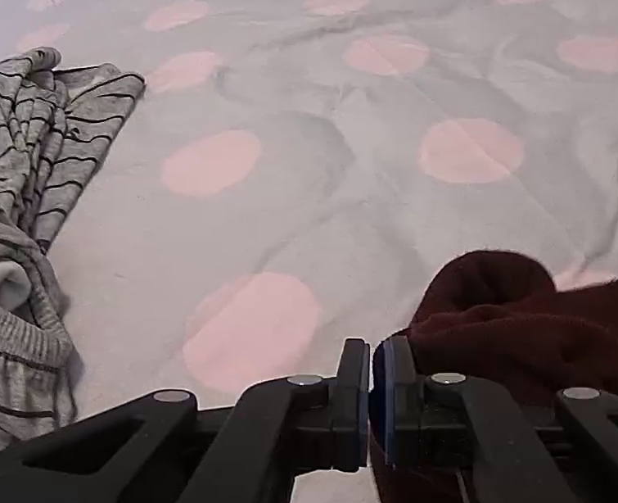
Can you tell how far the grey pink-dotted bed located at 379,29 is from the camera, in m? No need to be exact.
0.53
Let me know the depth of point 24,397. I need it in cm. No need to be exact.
27
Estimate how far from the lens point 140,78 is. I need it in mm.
511
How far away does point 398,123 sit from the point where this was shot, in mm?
427
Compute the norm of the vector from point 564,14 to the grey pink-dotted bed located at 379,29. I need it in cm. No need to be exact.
18
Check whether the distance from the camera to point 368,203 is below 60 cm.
yes
